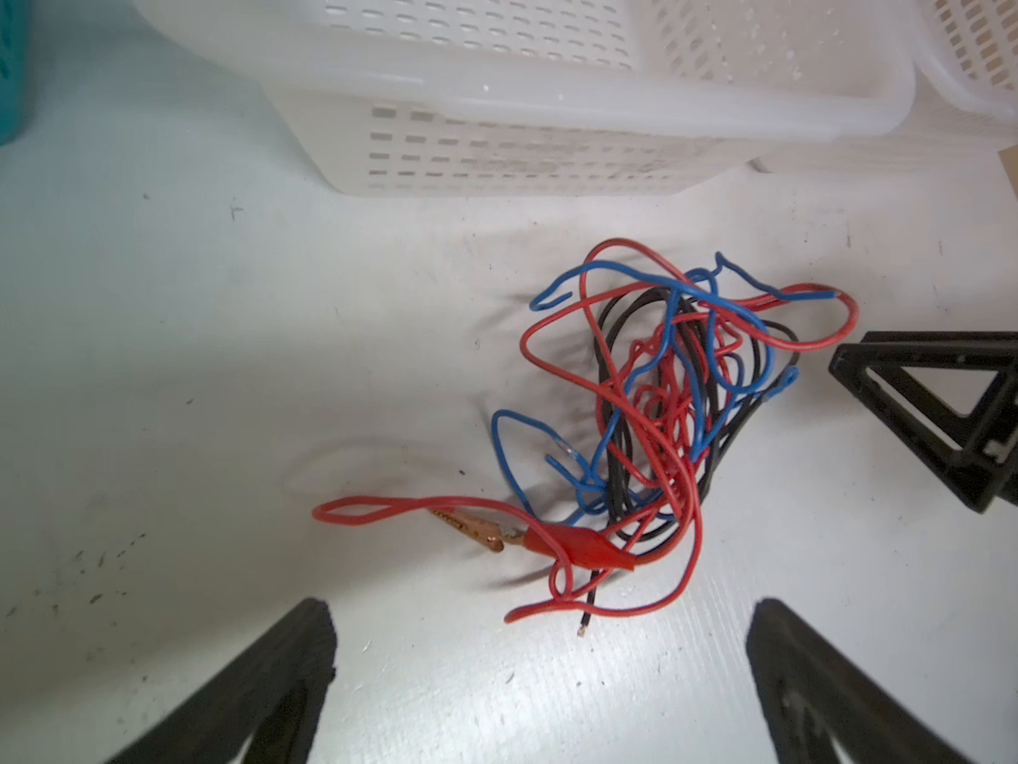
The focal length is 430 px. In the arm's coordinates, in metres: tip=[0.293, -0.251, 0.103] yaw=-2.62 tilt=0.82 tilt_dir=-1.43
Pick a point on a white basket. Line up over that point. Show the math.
White basket: at (427, 97)
Where the gripper would land: (457, 577)
Gap right in the picture ≈ -0.035 m
Gap up in the picture ≈ 0.106 m
Picture right, in the arm's axes = (cos(yaw), sin(yaw)) = (cos(-2.62), sin(-2.62)) = (-0.867, -0.498)
Picture up, in the arm's axes = (-sin(yaw), cos(yaw)) = (0.498, -0.867)
Move = gap right · picture right + gap up · picture up = -0.035 · (-0.867, -0.498) + 0.106 · (0.498, -0.867) = (0.083, -0.074) m
Target = tip + move = (0.293, -0.251) + (0.083, -0.074) = (0.376, -0.325) m
Distance to move = √(0.083² + (-0.074)²) = 0.111 m
Already lined up (within 0.02 m)? 0.111 ≥ 0.02, so no
